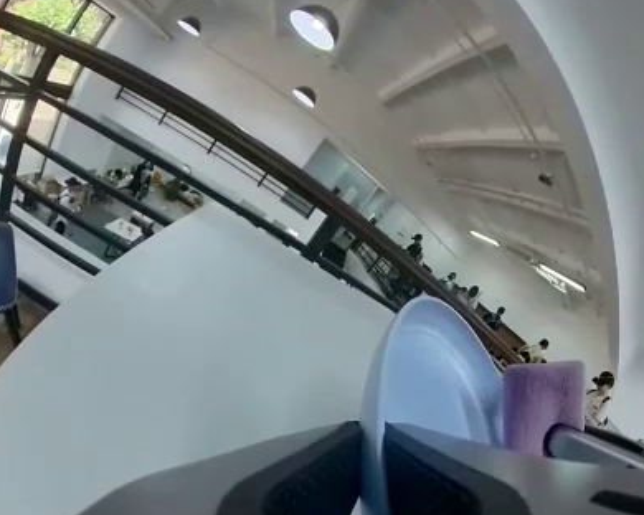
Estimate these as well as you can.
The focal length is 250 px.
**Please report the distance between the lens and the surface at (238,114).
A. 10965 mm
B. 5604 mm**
B.

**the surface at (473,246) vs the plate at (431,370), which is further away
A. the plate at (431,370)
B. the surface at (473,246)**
B.

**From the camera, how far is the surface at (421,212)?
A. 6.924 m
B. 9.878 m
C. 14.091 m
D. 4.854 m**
A.

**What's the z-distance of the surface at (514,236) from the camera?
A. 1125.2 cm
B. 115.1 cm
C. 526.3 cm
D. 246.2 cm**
C.

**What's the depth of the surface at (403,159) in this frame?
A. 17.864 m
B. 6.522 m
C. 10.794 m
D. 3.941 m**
B.

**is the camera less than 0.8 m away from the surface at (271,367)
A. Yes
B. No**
A.

